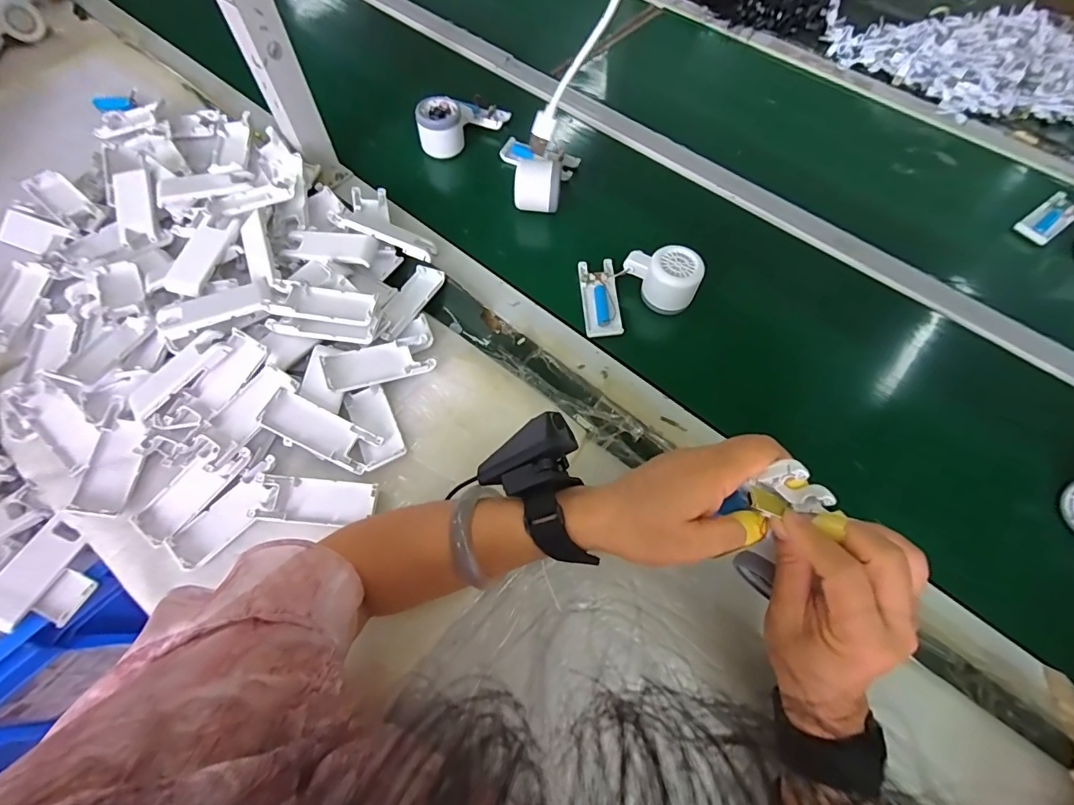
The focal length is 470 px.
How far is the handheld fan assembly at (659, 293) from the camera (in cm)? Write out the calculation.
Opposite edges: (581, 300), (704, 275)
Real size ≈ 13.8 cm
Apparent size = √((704 - 581)² + (300 - 275)²) = 126 px
Depth = focal length × real size / apparent size = 470 × 13.8 / 126 = 51.5 cm
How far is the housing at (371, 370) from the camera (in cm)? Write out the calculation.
Opposite edges: (326, 384), (434, 359)
Real size ≈ 11.0 cm
Apparent size = √((434 - 326)² + (384 - 359)²) = 111 px
Depth = focal length × real size / apparent size = 470 × 11.0 / 111 = 46.6 cm
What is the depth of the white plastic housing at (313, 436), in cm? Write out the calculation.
Opposite edges: (261, 413), (366, 470)
Real size ≈ 11.0 cm
Apparent size = √((366 - 261)² + (470 - 413)²) = 119 px
Depth = focal length × real size / apparent size = 470 × 11.0 / 119 = 43.4 cm
